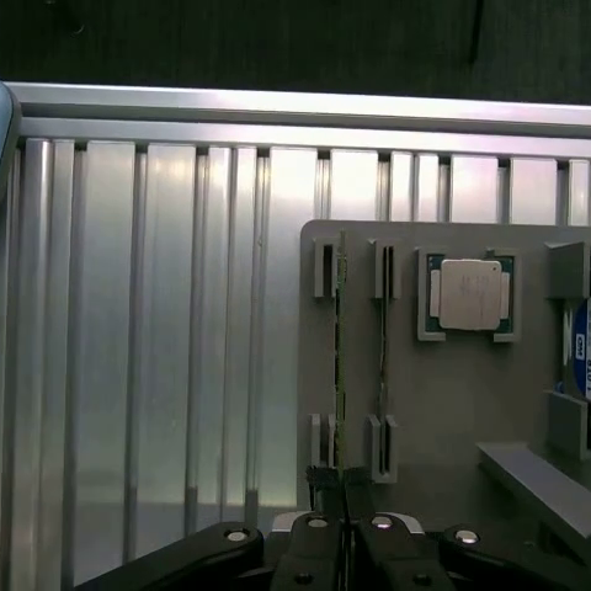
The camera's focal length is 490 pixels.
How wide does the square silver processor chip at column 470, row 283 measure? Tell me briefly.
=> Somewhere near 3.9cm.
What distance separates the square silver processor chip at column 470, row 283 from the camera? Tell me briefly.
=> About 29.7cm from the camera.
